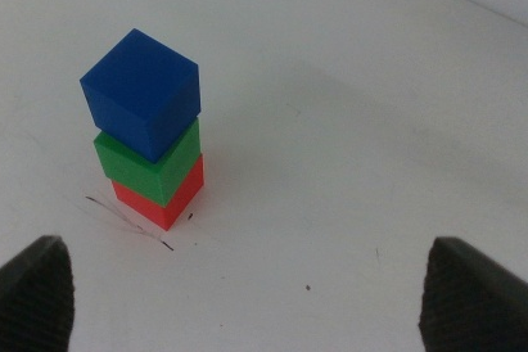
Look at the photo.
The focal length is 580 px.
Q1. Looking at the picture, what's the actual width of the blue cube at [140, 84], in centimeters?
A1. The blue cube at [140, 84]: about 6.8 centimeters.

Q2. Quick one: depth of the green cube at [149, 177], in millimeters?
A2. The camera is 385 millimeters from the green cube at [149, 177].

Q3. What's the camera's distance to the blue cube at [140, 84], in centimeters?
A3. Depth: 34.4 centimeters.

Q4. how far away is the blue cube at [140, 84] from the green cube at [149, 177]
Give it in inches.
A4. About 2.8 inches apart.

